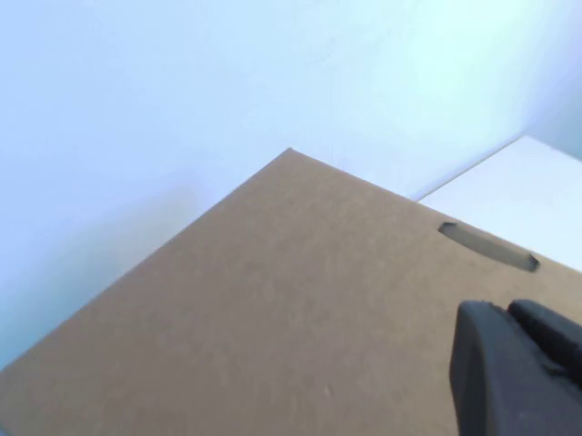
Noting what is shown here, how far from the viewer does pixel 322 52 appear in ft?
1.759

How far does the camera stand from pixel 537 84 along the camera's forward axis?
2.719 feet

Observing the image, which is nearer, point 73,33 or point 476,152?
point 73,33

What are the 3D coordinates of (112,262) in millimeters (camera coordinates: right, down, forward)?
(-160, 35, 513)

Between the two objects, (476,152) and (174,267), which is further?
(476,152)

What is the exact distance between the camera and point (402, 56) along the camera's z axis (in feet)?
2.007

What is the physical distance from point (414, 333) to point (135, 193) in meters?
0.286

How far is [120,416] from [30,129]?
0.228m

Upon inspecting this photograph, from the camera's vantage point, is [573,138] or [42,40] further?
[573,138]

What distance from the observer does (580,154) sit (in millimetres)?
1040

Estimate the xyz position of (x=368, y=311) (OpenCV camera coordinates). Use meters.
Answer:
(0.049, 0.050, 0.322)

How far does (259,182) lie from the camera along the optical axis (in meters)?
0.413

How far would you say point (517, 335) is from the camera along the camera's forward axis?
9.9 centimetres

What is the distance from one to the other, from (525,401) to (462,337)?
3.3cm

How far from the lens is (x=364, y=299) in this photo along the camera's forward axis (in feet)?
1.078

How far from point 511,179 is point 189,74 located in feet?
1.824

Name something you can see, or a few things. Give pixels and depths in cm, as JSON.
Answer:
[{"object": "slotted brown cardboard panel", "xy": [273, 317], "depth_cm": 32.5}]

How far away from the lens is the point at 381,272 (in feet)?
1.123
